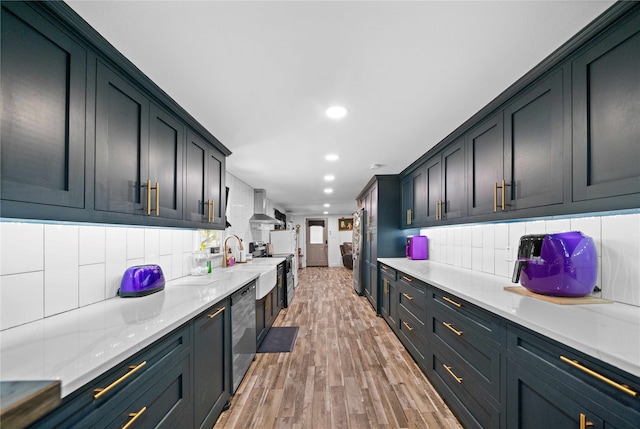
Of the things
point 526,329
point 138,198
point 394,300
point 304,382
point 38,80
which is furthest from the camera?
point 394,300

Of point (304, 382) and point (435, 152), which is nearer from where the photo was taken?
point (304, 382)

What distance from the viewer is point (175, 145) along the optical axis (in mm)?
1971

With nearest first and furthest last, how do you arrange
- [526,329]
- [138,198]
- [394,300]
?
1. [526,329]
2. [138,198]
3. [394,300]

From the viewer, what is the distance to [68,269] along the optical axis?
4.59ft

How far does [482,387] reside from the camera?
1.54m

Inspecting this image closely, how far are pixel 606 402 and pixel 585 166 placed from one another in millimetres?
983

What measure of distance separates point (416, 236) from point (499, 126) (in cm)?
224

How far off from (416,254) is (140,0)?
386 cm

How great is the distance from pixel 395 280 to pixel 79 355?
10.2 ft

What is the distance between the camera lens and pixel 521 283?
1.70 metres

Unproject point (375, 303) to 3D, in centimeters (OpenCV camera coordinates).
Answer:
(95, 152, 443)

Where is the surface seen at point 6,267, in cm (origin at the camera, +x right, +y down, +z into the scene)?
(-137, 23, 113)

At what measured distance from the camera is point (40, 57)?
1017 mm

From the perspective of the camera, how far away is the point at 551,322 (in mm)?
1124

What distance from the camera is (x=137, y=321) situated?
124 centimetres

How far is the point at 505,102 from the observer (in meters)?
1.78

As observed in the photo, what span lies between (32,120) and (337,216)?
10.8m

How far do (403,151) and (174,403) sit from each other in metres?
3.00

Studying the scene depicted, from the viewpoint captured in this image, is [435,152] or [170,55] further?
[435,152]

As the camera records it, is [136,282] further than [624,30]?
Yes

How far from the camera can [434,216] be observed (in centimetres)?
298

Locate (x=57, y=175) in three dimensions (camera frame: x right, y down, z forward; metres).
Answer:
(-1.09, -0.16, 1.07)
